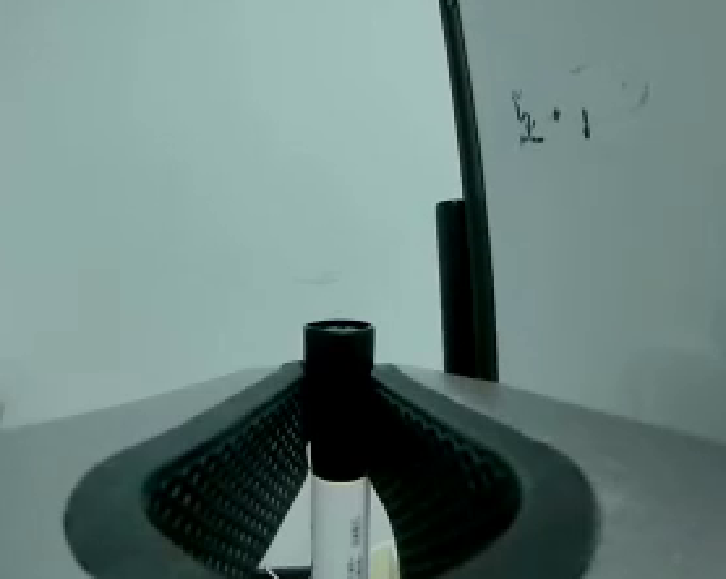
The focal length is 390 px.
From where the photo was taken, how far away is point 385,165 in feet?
4.283

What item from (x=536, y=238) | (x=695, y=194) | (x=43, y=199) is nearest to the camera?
(x=695, y=194)

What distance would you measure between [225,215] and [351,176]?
44.2 centimetres

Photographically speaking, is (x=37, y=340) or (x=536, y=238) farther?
(x=37, y=340)

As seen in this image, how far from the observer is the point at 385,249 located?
1333 mm

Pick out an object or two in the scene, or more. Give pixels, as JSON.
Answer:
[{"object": "whiteboard marker", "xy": [338, 554]}]

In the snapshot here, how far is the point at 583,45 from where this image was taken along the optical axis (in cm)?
11.1

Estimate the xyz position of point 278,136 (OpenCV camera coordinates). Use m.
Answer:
(-0.288, -0.505, 1.239)

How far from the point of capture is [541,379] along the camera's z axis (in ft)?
0.548

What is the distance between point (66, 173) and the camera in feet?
3.762

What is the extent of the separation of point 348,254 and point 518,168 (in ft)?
3.803

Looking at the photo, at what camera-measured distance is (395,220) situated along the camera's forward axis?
4.357 ft

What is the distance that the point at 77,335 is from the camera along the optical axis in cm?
122.3

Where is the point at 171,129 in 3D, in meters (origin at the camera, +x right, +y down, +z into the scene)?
(-0.666, -0.522, 1.182)

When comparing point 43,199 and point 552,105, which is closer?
point 552,105

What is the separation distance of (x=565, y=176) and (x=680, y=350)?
0.072 metres

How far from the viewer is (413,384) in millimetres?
109

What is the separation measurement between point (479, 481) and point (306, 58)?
144.3cm
